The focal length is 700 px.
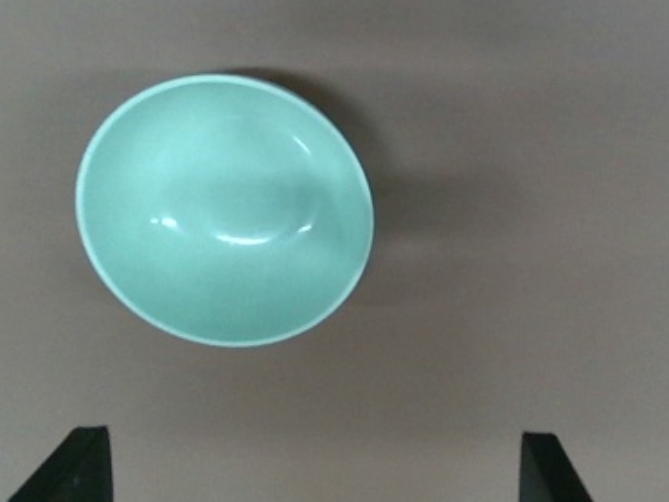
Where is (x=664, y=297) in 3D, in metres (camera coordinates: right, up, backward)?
(0.186, -0.026, -0.385)

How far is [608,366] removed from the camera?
407 millimetres

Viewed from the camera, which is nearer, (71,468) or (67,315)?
(71,468)

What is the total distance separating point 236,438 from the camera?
446 mm

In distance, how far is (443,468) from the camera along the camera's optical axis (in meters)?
0.45

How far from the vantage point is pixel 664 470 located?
44.1cm

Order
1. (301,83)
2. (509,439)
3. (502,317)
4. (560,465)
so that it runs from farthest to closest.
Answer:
(509,439), (502,317), (301,83), (560,465)

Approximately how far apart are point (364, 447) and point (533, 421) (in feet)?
0.34

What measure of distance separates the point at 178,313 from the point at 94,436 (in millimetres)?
206

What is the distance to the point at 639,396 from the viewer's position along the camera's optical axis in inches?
16.38

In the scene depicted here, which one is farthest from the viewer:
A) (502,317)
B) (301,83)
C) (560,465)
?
(502,317)

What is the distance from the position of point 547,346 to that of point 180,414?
0.737 ft

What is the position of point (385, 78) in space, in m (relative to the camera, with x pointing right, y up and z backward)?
(0.026, 0.086, -0.339)

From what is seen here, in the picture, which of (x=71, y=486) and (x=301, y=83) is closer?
(x=71, y=486)

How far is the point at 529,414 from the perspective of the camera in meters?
0.43

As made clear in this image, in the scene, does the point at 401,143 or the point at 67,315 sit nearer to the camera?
the point at 401,143

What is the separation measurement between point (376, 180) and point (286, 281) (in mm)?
70

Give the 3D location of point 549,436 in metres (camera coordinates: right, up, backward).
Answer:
(0.045, -0.038, -0.145)

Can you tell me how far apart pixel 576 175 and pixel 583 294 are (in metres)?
0.07

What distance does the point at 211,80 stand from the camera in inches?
11.37

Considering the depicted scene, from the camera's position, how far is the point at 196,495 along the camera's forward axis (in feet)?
1.54

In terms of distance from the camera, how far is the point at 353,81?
34.1 cm

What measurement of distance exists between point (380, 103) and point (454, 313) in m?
0.13
